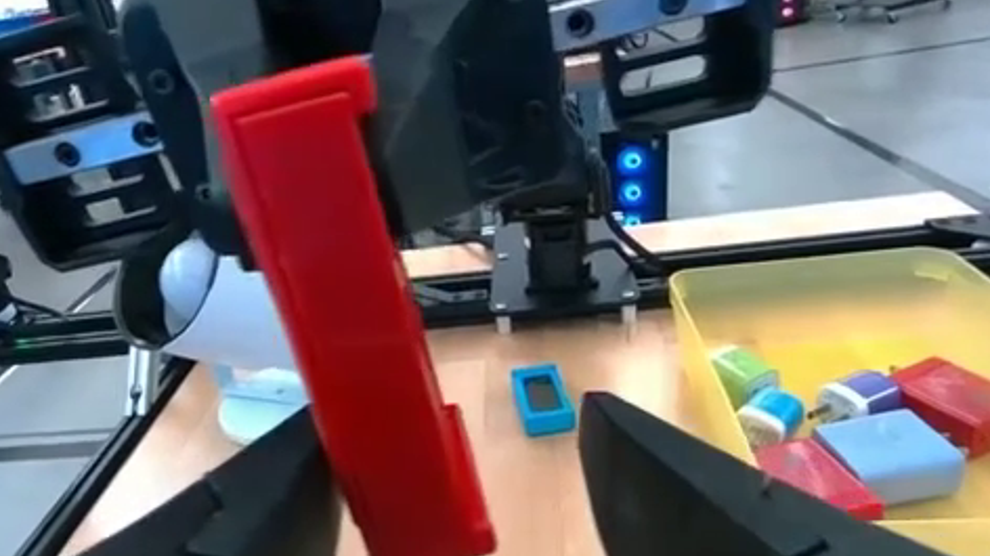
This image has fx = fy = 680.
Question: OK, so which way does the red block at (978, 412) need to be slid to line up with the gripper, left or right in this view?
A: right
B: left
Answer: B

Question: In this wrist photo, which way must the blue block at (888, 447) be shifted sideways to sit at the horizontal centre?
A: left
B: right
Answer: A

